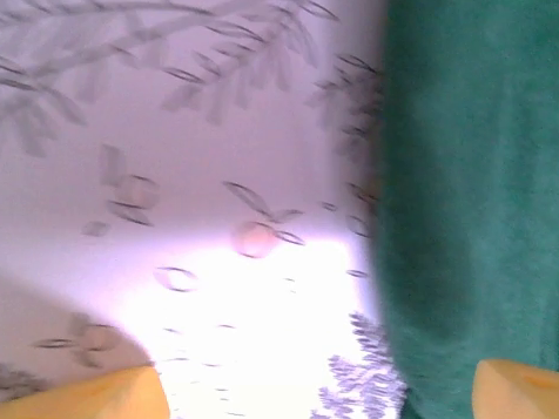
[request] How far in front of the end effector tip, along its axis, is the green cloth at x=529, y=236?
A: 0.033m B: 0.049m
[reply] B: 0.049m
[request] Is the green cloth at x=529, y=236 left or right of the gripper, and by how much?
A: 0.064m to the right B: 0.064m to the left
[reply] A: 0.064m to the right
